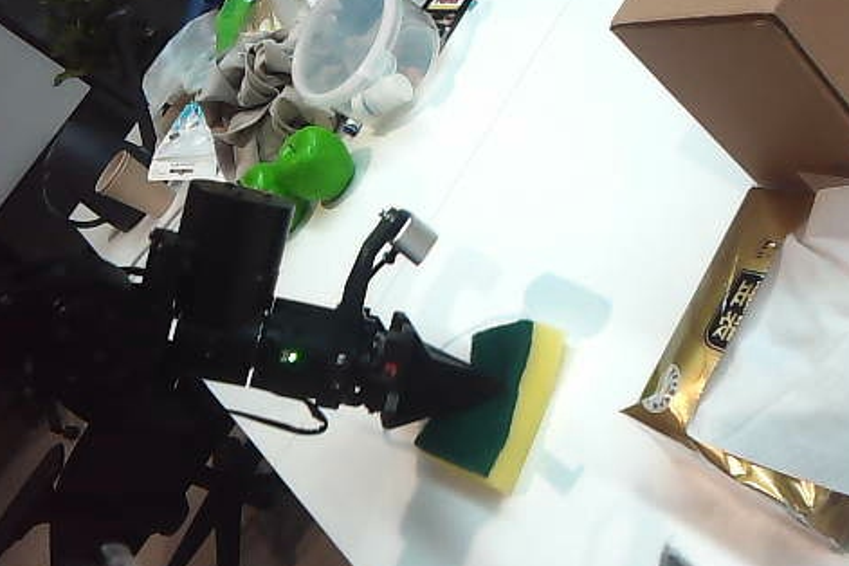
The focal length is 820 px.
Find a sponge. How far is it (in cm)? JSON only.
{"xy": [502, 399], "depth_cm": 51.2}
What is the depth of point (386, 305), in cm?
70.9
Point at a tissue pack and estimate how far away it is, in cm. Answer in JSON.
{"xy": [813, 354], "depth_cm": 33.5}
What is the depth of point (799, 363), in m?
0.337
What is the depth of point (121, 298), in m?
0.439
